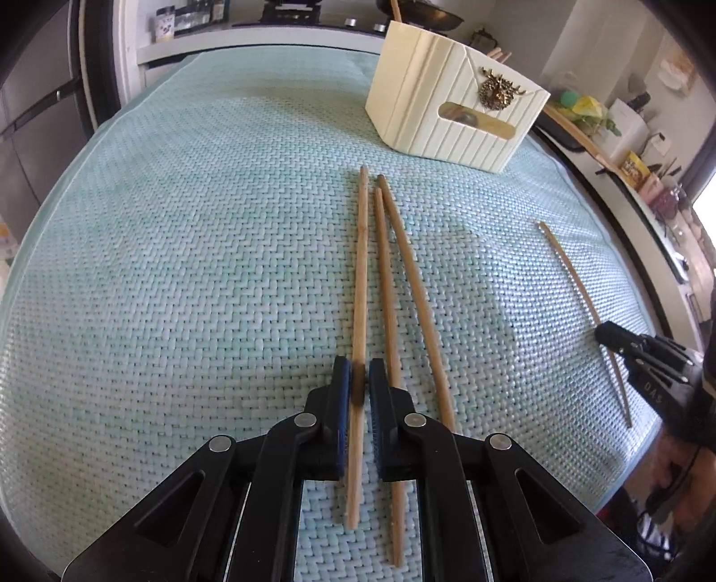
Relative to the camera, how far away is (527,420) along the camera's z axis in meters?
0.130

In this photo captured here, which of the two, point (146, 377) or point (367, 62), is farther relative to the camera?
point (367, 62)

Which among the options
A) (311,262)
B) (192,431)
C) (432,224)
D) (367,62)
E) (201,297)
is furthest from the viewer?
(367,62)

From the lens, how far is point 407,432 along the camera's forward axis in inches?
2.91

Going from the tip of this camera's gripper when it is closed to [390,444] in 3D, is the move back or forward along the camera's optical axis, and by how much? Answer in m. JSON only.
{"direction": "back", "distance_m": 0.058}

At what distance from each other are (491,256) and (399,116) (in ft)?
0.489

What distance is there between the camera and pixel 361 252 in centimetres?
16.2

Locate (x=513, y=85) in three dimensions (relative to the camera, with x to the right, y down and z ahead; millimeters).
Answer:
(145, -194, 166)

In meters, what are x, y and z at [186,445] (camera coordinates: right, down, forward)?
(-0.075, 0.066, 0.092)

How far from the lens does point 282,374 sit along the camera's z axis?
0.120 meters

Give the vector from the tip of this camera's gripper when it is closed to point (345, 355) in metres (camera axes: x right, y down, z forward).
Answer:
(-0.005, -0.006, 0.002)

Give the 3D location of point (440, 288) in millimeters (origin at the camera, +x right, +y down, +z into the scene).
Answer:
(52, -5, 165)

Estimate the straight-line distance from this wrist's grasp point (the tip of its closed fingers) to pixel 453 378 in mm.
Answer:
53

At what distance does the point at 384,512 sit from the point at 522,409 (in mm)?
98

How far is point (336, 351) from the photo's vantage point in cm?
13.2

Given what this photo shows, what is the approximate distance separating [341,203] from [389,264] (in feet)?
0.193

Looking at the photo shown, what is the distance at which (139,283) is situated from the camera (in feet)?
0.406

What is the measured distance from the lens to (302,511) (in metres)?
0.090

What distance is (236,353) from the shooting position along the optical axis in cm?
12.1

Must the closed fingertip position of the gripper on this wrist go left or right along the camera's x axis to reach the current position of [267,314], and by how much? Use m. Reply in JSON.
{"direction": "left", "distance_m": 0.044}

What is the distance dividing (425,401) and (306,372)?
0.195 ft

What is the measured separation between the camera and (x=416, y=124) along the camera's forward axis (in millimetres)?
211

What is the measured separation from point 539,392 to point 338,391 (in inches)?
5.39

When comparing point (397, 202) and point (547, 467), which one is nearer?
point (547, 467)

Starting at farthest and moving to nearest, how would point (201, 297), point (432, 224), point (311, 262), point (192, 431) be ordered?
point (432, 224), point (311, 262), point (201, 297), point (192, 431)

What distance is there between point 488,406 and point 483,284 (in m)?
0.082

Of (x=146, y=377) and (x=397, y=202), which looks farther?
(x=397, y=202)
